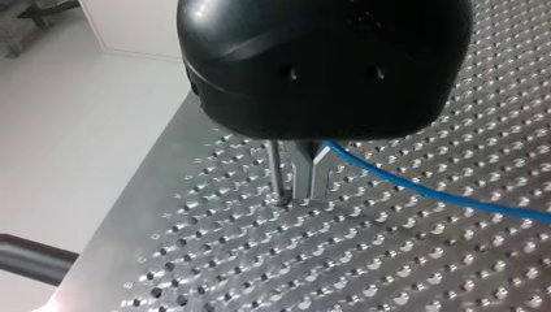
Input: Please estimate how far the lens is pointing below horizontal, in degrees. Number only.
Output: 48
